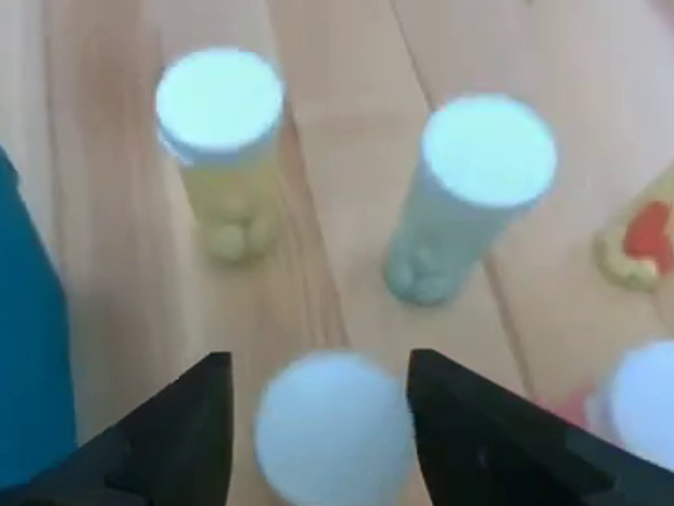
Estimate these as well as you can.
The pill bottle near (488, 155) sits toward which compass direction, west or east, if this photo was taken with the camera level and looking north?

east

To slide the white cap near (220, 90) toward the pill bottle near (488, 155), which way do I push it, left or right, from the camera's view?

right

